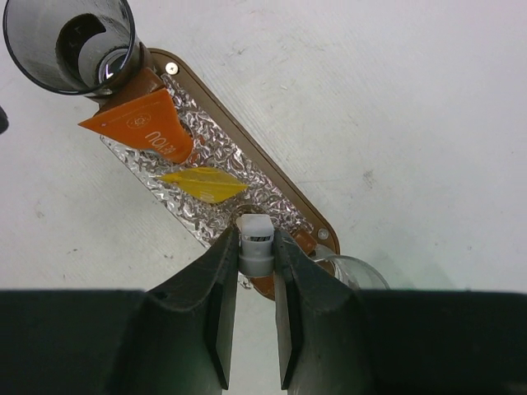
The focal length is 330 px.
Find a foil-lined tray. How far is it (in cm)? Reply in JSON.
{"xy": [206, 220], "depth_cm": 25.8}
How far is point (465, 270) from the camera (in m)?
0.36
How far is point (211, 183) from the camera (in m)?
0.17
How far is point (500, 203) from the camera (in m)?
0.36
